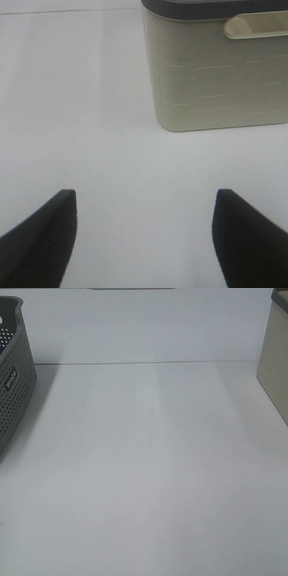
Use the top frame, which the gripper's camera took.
[request] In order to align with the beige bin at [235, 79], should the arm translate left or right?
[reply] Right!
[request] Teleop check — nudging the hand 31 cm forward, would it still be short of the beige bin at [235, 79]? Yes or no?
[reply] no
